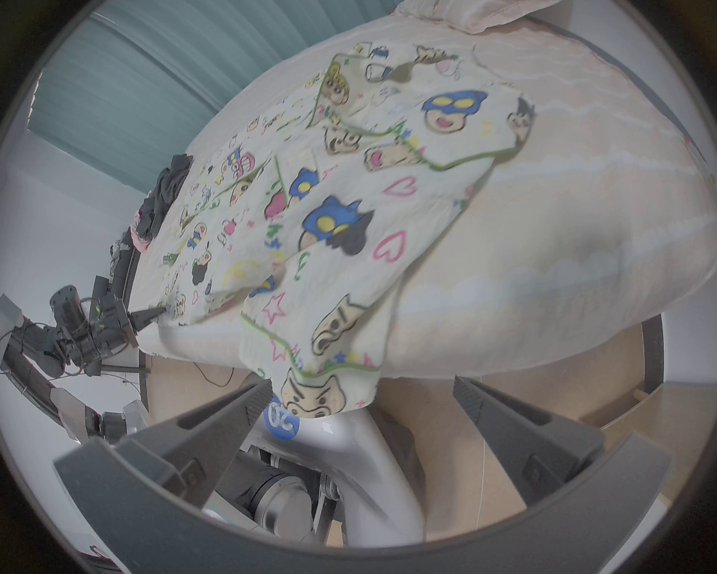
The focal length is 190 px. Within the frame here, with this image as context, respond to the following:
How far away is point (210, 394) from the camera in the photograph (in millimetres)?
802

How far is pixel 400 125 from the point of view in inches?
4.81

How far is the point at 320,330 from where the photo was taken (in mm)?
123

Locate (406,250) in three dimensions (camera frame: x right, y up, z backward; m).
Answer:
(0.028, 0.021, -0.108)

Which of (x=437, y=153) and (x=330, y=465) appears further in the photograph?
(x=330, y=465)

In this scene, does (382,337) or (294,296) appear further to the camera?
(294,296)

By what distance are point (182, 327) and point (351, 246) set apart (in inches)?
11.38

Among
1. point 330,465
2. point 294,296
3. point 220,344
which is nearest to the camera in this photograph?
point 294,296

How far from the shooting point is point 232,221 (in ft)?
0.647

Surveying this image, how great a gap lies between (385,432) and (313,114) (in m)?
0.516

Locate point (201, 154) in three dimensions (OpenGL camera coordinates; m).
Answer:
(-0.598, 0.506, -0.516)

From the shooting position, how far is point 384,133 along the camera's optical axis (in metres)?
0.135

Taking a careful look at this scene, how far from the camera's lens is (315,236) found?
13.1cm

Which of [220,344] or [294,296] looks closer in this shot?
[294,296]

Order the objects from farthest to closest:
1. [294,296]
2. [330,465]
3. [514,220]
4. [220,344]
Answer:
[330,465] > [220,344] > [294,296] > [514,220]

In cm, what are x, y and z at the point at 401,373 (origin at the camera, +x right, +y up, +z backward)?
(3.0, -5.9, -12.5)

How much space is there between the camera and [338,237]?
0.407 feet

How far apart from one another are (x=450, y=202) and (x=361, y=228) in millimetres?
56

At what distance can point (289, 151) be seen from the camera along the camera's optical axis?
168mm

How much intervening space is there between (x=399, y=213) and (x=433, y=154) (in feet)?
0.162

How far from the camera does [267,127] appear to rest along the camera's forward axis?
260 mm

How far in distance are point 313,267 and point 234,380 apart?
932 millimetres

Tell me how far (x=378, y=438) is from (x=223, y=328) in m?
0.295
